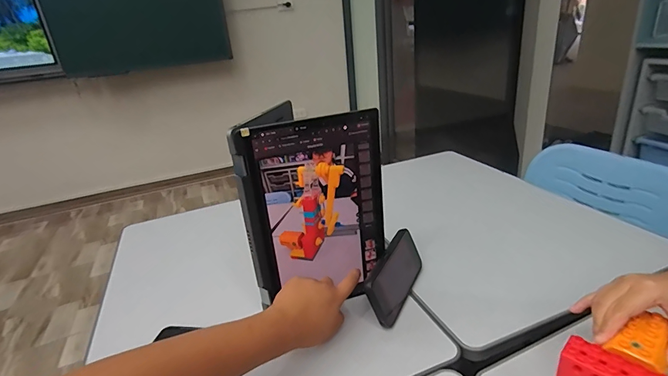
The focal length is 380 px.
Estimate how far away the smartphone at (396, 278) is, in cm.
60.8
